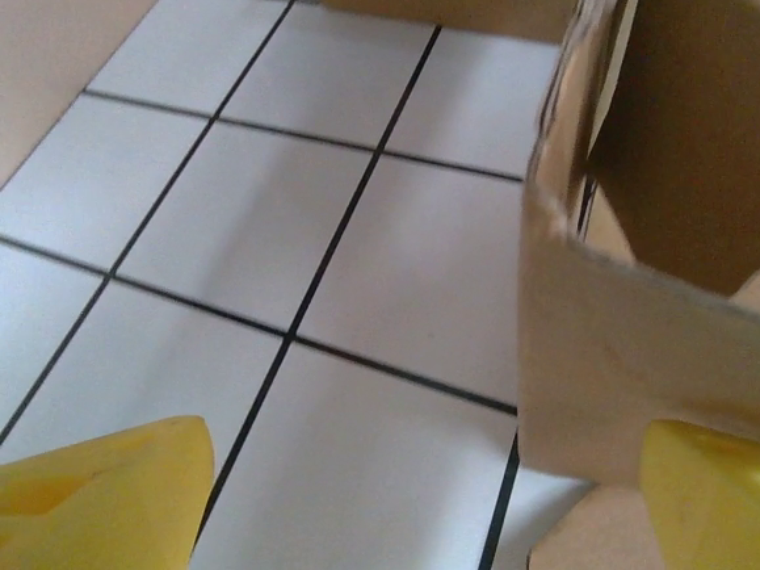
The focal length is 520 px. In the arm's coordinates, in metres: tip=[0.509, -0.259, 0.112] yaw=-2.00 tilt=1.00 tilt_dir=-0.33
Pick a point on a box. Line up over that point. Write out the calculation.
Box: at (737, 21)
Going straight down, the gripper lands at: (470, 501)
Gap right in the image ≈ 0.053 m
Gap up in the image ≈ 0.048 m
Image right, in the arm's axes = (cos(yaw), sin(yaw)) = (cos(-2.00), sin(-2.00)) = (-0.416, -0.909)
Image up, in the arm's axes = (-sin(yaw), cos(yaw)) = (0.909, -0.416)
Move = gap right × image right + gap up × image up = 0.053 × (-0.416, -0.909) + 0.048 × (0.909, -0.416) = (0.022, -0.068) m
New position = tip + move = (0.509, -0.259) + (0.022, -0.068) = (0.531, -0.327) m
Length of the move = √(0.022² + (-0.068)²) = 0.071 m
Lined up before the move (within 0.02 m)? 0.071 ≥ 0.02, so no
